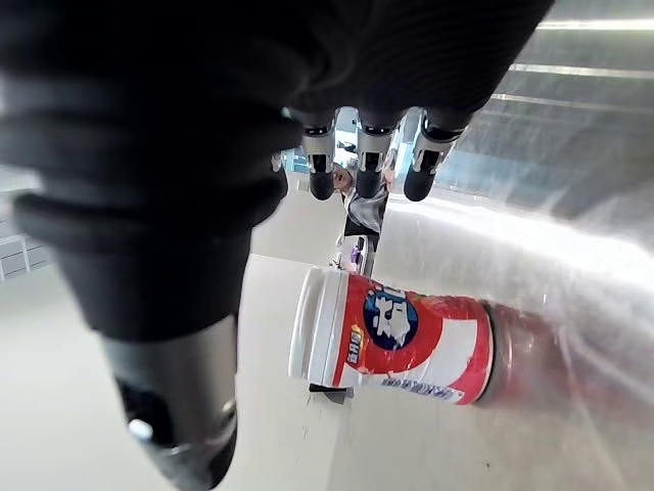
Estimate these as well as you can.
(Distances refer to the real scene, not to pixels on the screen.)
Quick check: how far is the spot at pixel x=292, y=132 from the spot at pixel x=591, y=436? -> About 11cm
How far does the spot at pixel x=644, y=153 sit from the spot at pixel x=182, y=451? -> About 15cm
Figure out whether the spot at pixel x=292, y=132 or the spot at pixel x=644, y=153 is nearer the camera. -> The spot at pixel x=292, y=132
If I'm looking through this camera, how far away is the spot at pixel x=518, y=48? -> About 7cm
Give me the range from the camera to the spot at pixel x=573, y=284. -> About 10cm
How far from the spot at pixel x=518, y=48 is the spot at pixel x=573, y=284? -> About 8cm
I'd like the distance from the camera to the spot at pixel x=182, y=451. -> About 7cm
